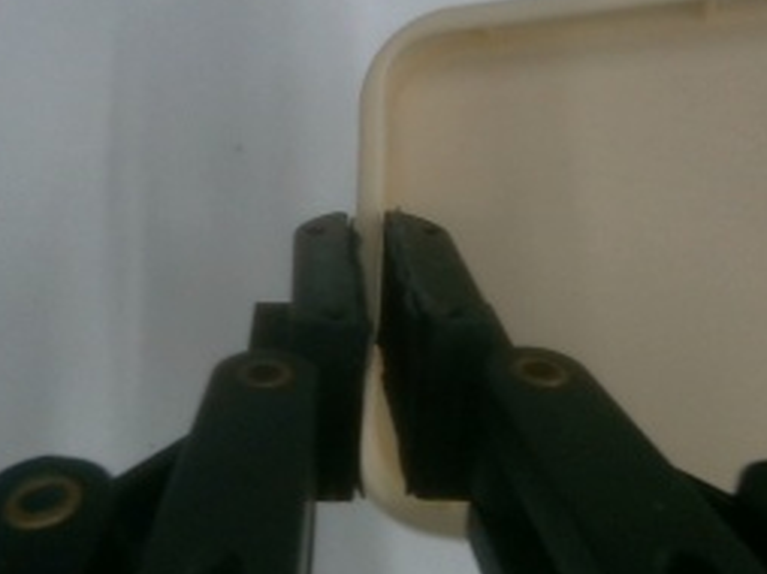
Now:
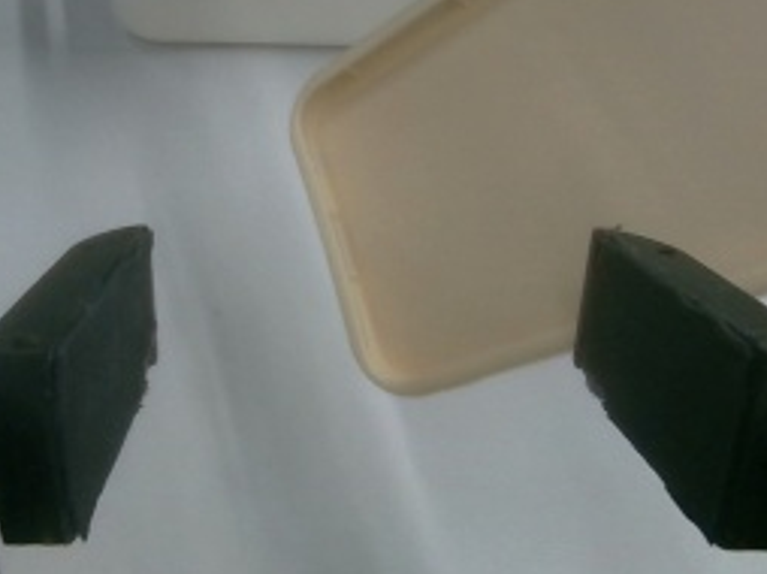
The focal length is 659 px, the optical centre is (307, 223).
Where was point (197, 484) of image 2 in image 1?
[160, 336]
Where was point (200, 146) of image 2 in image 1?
out of view
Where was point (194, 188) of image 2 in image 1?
out of view
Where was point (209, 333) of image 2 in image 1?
[211, 169]
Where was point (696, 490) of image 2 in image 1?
on the gripper
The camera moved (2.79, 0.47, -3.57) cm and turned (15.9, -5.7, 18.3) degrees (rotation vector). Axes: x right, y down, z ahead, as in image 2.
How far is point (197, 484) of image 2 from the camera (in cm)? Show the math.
Match in image 1: (160, 336)
Lens distortion: small
Without the rotation = (160, 336) rotated by (-15.9, 5.7, -18.3) degrees = (293, 568)
Disparity in x = 293 - 197 = 96 px
Pixels from centre = 293 - 307 = -14 px
Depth = (focal length * move right - pixels from centre * move ahead) / disparity = (659 * 2.79 - (-14) * (-3.57)) / 96 = (1838.61 - 49.98) / 96 = 1788.63 / 96 = 18.6 cm
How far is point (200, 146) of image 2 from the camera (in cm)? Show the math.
Match in image 1: out of view, so can't triangulate
Depth: about 26.0 cm
